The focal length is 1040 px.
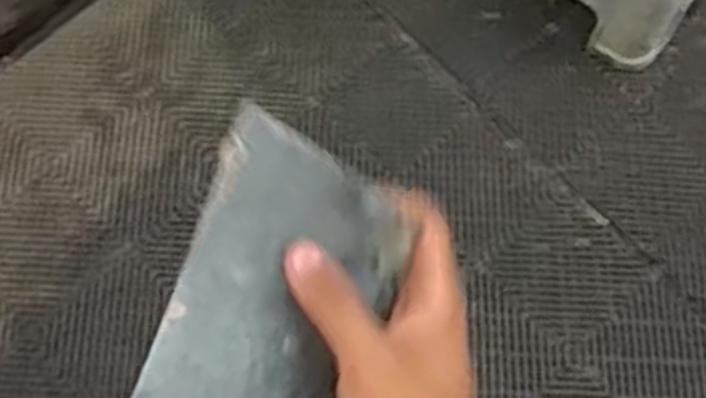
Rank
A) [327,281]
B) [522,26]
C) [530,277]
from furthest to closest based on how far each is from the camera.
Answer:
[522,26]
[530,277]
[327,281]

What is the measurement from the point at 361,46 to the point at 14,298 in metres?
0.736

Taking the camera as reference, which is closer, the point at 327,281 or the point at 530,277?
the point at 327,281

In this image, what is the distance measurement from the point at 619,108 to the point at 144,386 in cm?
152.5

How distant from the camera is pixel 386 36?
1.868 m

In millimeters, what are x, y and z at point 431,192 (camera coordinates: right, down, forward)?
(129, -11, 1724)

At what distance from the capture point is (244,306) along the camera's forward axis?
456 millimetres

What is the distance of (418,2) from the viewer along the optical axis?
1899mm

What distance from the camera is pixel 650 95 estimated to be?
1.854 meters

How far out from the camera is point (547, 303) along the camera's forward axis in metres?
1.691

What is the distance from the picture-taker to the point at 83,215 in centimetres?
171.1

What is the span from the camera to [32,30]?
6.610 feet

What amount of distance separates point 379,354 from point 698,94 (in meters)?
1.562

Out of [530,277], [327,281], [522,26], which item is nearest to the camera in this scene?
[327,281]

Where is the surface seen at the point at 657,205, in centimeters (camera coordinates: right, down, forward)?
(51.0, 0.9, 177.3)

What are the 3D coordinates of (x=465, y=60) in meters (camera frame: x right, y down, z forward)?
(0.200, -0.249, 1.869)

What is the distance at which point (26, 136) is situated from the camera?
1.747m

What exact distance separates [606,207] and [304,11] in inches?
24.79

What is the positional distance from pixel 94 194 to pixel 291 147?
1323mm

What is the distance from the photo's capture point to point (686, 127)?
6.012 ft

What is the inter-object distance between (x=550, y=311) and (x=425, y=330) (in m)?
1.262

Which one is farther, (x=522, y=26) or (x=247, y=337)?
(x=522, y=26)
